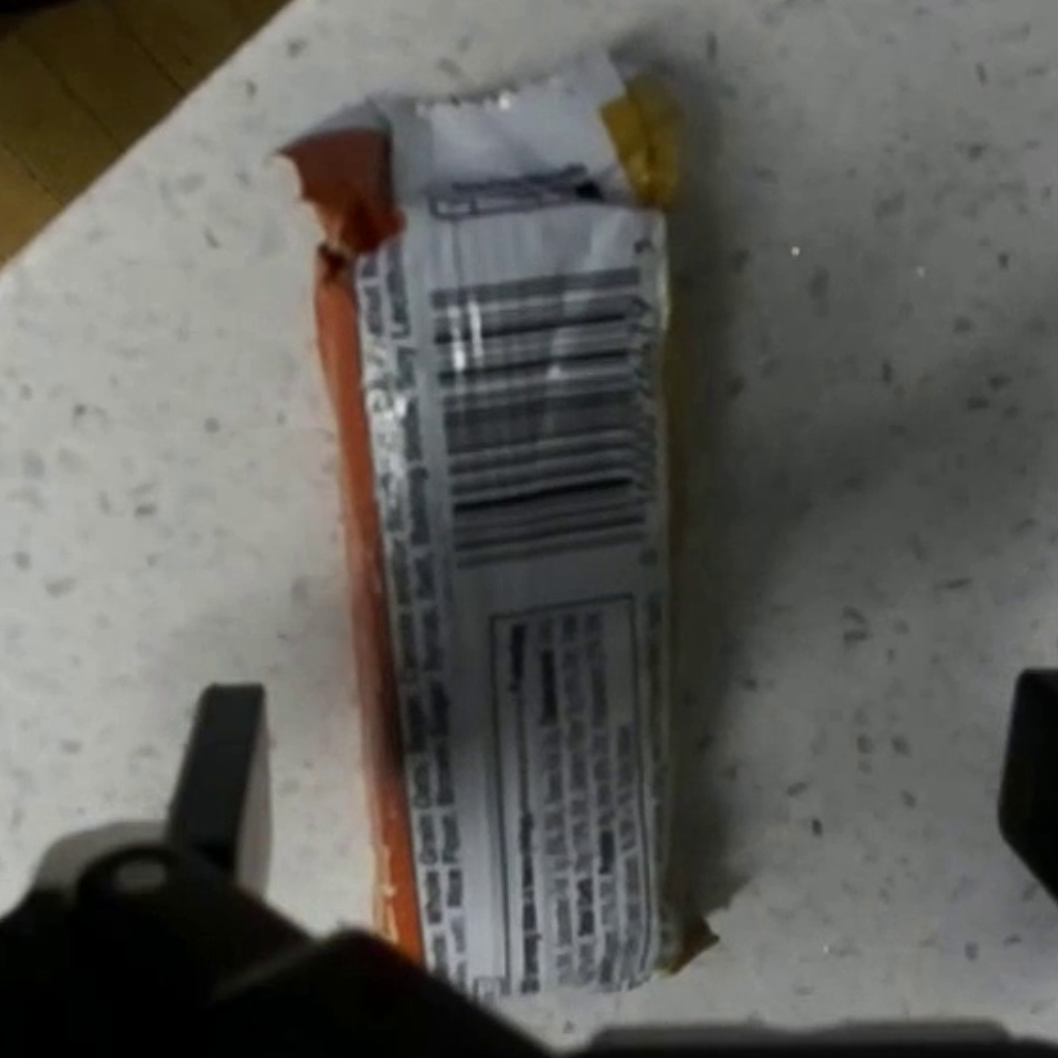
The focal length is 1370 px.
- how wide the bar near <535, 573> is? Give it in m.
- 0.038 m
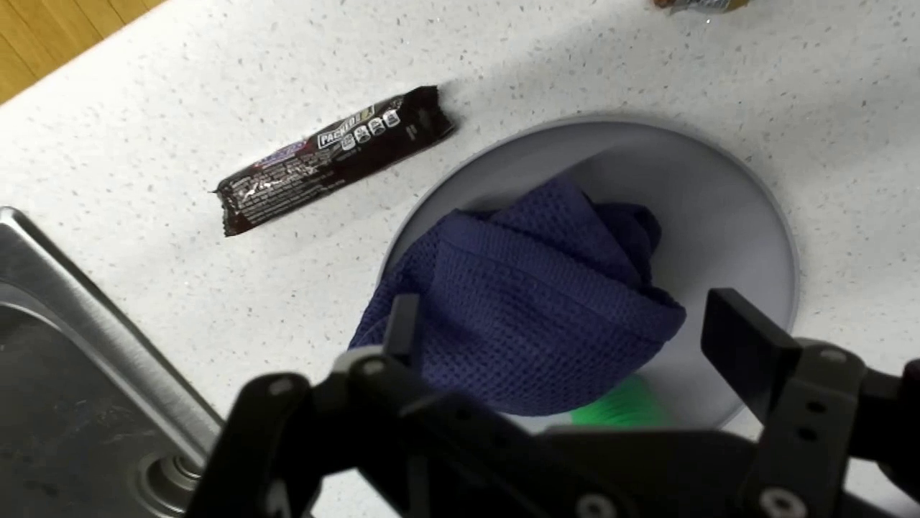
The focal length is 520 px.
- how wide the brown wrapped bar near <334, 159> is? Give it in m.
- 0.032 m
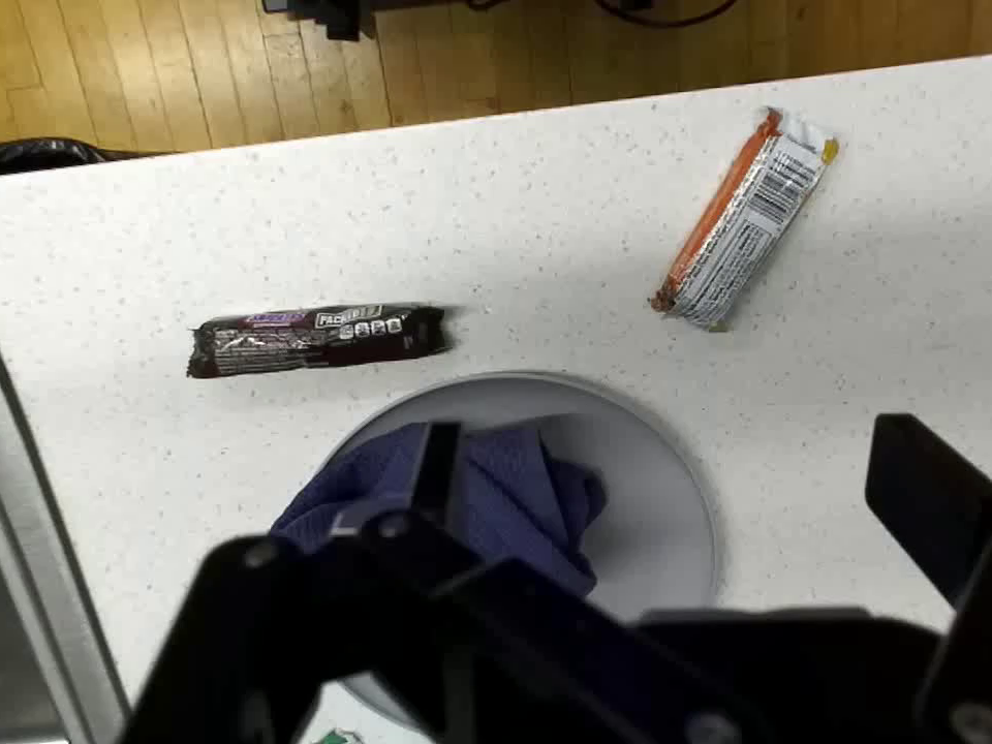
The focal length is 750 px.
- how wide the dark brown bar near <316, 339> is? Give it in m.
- 0.032 m
